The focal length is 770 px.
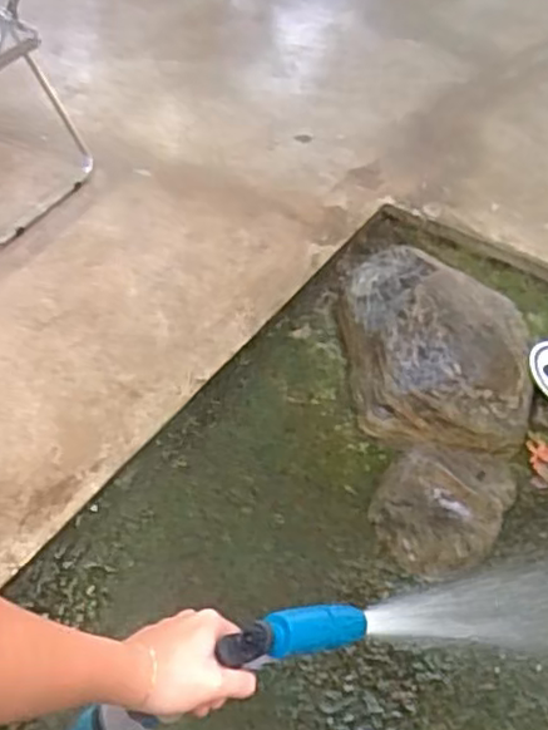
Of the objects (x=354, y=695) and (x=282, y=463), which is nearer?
(x=354, y=695)

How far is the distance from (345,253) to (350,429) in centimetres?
52.3

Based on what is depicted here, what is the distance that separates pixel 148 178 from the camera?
81.67 inches

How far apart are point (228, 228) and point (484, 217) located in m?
0.649

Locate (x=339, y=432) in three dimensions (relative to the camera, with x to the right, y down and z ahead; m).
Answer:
(0.130, 0.134, 1.530)

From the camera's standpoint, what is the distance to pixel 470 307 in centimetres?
150.6

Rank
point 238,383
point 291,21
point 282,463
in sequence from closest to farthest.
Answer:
1. point 282,463
2. point 238,383
3. point 291,21

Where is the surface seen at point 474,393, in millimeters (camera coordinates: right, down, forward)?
(380, 54, 1443)

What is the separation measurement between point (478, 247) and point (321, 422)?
0.648 meters

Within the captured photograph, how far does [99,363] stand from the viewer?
5.377 ft

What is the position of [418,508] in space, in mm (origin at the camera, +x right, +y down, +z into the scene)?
(250, 249, 1328)

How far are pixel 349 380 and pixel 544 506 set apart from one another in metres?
0.452

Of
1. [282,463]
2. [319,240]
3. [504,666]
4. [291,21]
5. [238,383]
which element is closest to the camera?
[504,666]

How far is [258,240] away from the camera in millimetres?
1871

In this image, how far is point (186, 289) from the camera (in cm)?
178.1

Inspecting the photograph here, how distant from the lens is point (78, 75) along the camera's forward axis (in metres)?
2.312

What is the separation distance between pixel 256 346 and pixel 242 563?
19.49 inches

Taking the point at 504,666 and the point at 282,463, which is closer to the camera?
the point at 504,666

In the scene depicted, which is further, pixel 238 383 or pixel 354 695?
pixel 238 383

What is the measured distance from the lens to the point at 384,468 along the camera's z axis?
4.742 feet

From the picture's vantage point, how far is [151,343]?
5.497 feet

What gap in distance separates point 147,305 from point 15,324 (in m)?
0.283

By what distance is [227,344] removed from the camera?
1.658 m
